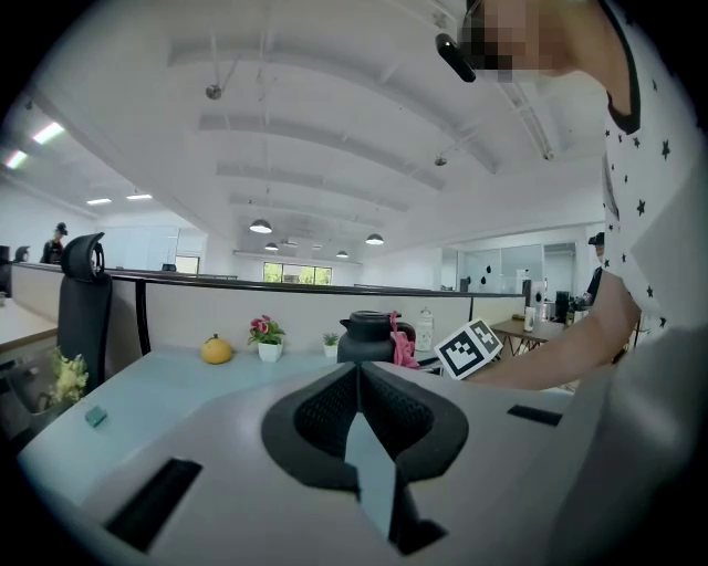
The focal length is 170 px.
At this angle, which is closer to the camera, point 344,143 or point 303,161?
point 344,143

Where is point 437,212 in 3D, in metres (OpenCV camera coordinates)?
(2.214, -1.838, 4.050)

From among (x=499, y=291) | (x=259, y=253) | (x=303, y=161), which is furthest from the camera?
(x=259, y=253)

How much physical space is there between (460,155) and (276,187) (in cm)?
432.0

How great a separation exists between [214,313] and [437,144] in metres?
3.810

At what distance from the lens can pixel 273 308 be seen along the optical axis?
568 millimetres

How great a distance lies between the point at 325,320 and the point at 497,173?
168.39 inches

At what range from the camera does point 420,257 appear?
15.298 feet

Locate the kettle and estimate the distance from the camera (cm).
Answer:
(365, 339), 33.5 cm

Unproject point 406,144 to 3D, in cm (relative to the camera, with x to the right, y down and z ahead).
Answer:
(96.7, -257.6, 255.3)

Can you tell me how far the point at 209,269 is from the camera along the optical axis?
385.5 centimetres

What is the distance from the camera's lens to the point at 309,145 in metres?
2.715

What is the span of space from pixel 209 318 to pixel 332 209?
521.3 cm

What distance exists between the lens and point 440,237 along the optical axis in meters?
3.991

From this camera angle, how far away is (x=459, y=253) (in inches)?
186.06

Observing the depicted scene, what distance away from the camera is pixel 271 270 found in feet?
17.588

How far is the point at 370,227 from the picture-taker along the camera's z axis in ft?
19.098

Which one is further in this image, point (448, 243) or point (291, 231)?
point (291, 231)
